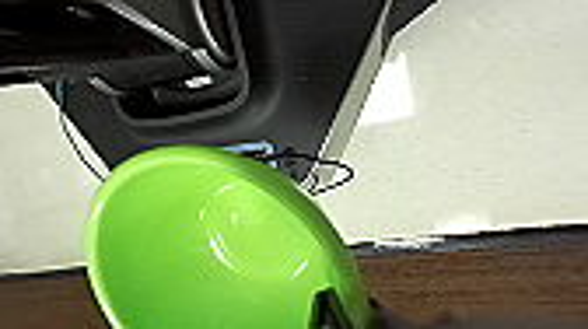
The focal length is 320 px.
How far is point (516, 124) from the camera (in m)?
0.646
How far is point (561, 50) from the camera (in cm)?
58.4
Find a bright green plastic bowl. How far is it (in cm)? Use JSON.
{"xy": [218, 250], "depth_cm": 17.7}
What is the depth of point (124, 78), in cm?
40.7
